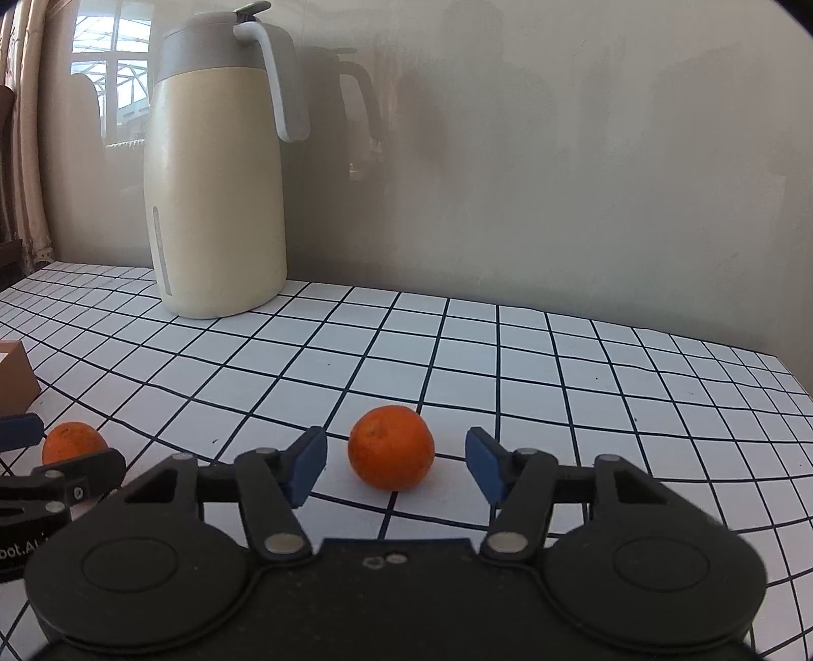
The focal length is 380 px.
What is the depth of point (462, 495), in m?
0.169
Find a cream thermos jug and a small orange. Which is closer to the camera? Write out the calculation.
Cream thermos jug: pixel (229, 79), depth ≈ 22.1 cm
Small orange: pixel (391, 448), depth ≈ 15.5 cm
Compare the depths: 15.5 < 22.1
Closer to the camera: small orange
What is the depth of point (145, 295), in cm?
34.9
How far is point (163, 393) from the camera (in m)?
0.219
